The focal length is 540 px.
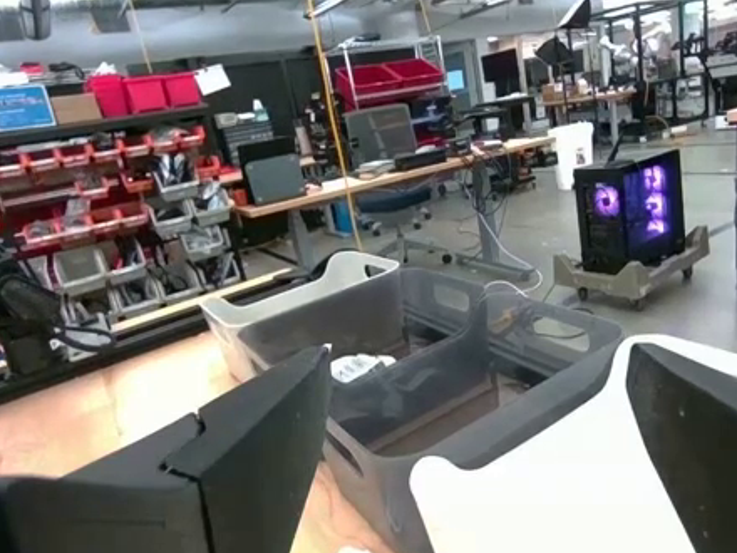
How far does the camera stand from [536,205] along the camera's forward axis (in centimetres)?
397.6

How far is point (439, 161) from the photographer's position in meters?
2.47

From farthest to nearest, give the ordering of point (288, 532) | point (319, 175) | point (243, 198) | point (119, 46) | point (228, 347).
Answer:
point (119, 46) → point (319, 175) → point (243, 198) → point (228, 347) → point (288, 532)

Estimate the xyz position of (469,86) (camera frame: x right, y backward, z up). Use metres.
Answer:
(0.838, -4.384, 1.565)

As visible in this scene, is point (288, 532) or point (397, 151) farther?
point (397, 151)

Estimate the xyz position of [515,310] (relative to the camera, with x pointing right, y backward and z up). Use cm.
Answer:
(11.9, -43.0, -2.8)

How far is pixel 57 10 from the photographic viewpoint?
3964 mm

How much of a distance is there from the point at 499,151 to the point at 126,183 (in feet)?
5.26

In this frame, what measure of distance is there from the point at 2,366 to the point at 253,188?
140.7 cm

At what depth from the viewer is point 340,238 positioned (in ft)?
11.56

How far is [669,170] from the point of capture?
228.1cm

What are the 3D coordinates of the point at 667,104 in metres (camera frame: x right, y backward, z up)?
(2.415, -4.133, 1.390)

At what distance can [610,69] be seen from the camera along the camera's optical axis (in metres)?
4.24

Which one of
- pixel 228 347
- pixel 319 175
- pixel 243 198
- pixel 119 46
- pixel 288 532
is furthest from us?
pixel 119 46

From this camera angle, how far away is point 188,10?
418.8 centimetres

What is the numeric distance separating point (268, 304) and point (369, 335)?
0.13 meters

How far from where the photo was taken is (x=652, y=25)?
162.36 inches

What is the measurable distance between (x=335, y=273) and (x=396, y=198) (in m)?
2.04

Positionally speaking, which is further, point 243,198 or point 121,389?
point 243,198

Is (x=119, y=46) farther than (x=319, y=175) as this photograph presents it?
Yes

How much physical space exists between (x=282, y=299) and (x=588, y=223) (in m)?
2.02

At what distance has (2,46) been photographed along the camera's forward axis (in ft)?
12.43

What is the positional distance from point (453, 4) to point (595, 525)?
15.628 ft
